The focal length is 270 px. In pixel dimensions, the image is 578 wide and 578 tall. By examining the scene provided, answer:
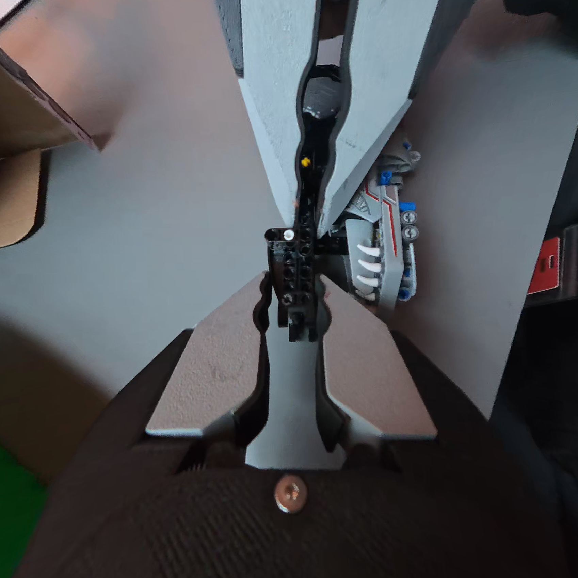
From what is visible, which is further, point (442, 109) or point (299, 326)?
point (442, 109)

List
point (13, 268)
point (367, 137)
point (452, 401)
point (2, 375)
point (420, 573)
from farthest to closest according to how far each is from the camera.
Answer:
1. point (13, 268)
2. point (2, 375)
3. point (367, 137)
4. point (452, 401)
5. point (420, 573)

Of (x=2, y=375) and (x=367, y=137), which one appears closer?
(x=367, y=137)

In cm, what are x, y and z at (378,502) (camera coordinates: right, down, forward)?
(1.6, 3.8, 4.6)

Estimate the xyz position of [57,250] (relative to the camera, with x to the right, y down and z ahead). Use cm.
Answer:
(-17.2, -2.8, 21.0)

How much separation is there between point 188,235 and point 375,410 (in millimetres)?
179

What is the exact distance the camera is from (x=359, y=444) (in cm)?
6.4

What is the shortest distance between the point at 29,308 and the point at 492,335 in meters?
0.306

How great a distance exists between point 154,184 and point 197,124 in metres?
0.063

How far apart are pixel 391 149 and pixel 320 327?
0.339ft

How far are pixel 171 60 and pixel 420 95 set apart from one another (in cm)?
22.1

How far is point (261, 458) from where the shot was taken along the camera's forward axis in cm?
15.1

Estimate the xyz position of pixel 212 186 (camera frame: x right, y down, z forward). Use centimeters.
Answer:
(-5.7, -7.7, 21.4)

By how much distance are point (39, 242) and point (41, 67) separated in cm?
19.1

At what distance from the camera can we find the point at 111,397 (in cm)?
17.1

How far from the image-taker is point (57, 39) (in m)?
0.288

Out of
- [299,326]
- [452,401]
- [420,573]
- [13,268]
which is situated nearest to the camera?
[420,573]

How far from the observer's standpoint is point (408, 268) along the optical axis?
13.1cm

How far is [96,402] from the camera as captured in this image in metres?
0.171

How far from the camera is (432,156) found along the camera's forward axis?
0.203m

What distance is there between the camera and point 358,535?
0.139 feet

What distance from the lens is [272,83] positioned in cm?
10.4

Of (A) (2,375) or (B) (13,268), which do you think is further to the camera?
(B) (13,268)
